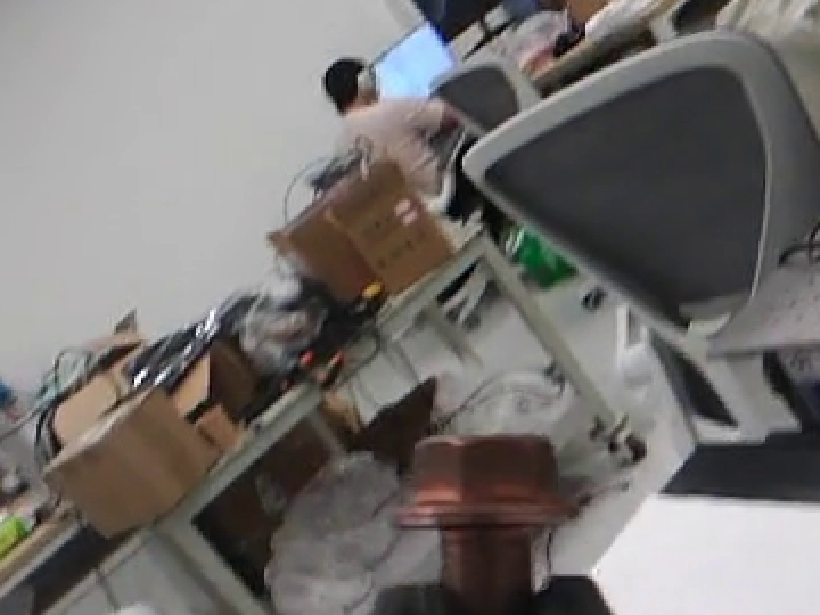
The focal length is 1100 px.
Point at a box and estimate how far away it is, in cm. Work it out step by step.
Pixel: (137, 461)
Edges: (84, 513), (181, 416)
Span in pixels = sqrt((181 - 84)^2 + (513 - 416)^2) = 137 px
Real span: about 24.6 cm
Distance = focal length * real span / span in pixels = 1100 * 24.6 / 137 = 197.5 cm
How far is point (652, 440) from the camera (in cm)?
227.7
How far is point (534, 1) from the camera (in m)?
3.525
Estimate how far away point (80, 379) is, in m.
2.426
